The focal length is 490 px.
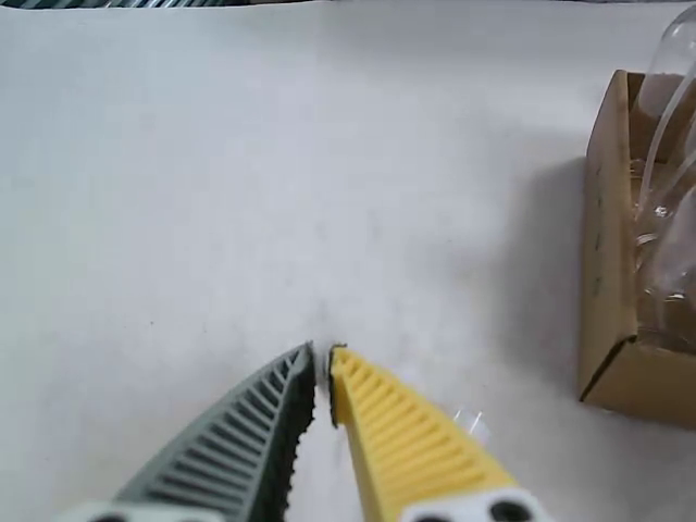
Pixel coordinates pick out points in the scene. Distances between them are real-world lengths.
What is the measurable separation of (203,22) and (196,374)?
34.4 cm

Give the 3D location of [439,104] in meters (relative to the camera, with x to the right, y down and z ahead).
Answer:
(0.066, -0.117, 0.359)

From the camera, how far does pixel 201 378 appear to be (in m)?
0.241

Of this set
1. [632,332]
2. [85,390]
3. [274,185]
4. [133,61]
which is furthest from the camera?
[133,61]

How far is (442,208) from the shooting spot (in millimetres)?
299

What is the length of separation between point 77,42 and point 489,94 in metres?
0.368

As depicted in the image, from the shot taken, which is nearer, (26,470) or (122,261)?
(26,470)

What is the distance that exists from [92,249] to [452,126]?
249 millimetres

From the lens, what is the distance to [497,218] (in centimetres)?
29.1

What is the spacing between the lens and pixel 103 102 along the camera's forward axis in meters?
0.390

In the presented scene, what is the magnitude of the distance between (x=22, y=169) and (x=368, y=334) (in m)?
0.283

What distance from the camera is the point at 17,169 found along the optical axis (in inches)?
13.82

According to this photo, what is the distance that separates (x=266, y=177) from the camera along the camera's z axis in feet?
1.077

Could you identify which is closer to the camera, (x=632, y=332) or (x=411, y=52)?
(x=632, y=332)

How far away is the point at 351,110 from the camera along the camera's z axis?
363 millimetres

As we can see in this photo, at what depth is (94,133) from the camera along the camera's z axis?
0.368 meters

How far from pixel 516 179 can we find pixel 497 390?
14.3cm

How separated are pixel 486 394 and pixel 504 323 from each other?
4.0 centimetres

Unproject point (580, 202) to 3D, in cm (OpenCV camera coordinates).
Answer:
(13.7, -3.7, 29.3)

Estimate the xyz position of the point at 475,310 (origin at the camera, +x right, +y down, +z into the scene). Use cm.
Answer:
(6.5, 2.3, 25.3)

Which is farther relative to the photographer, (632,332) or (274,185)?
(274,185)

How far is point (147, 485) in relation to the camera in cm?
8.4

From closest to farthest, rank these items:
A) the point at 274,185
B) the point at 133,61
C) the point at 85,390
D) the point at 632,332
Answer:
the point at 632,332 < the point at 85,390 < the point at 274,185 < the point at 133,61
